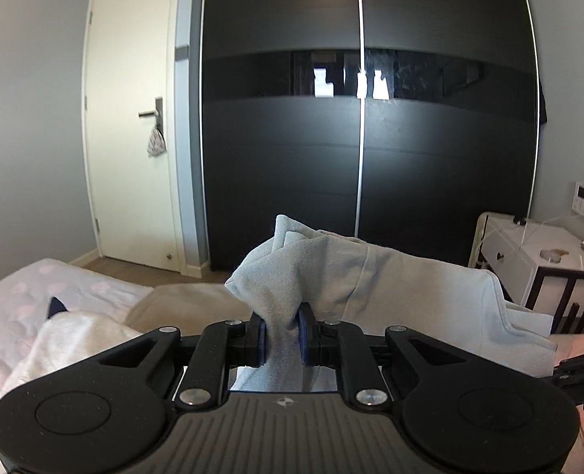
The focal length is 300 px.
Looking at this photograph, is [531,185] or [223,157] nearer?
[531,185]

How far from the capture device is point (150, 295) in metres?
0.56

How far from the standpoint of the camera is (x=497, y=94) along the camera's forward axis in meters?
1.01

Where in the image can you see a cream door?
[138,130]

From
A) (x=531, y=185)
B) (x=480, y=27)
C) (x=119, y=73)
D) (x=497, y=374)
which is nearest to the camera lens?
(x=497, y=374)

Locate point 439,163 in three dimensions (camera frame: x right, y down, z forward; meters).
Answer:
(0.674, -0.333, 1.225)

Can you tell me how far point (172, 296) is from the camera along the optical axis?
561mm

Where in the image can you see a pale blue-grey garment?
(363, 275)

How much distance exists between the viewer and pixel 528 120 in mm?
996

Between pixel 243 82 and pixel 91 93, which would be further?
pixel 91 93

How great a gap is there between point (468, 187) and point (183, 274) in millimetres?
1684

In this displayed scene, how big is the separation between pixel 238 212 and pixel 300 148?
0.50 m

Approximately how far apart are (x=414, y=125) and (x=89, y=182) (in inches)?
81.93

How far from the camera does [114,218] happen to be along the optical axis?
71.86 inches

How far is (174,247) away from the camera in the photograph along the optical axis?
1759 millimetres

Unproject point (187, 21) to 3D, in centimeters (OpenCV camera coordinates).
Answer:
(-55.4, -116.3, 124.0)

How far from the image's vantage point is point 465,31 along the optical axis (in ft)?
3.13

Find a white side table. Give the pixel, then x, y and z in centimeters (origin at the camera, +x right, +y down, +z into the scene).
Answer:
(541, 251), at (67.0, 3.8, 60.0)

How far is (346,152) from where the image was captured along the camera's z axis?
1347 mm

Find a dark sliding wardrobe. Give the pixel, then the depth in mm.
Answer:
[363, 150], 1315 mm

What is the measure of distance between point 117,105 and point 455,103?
187.7 cm
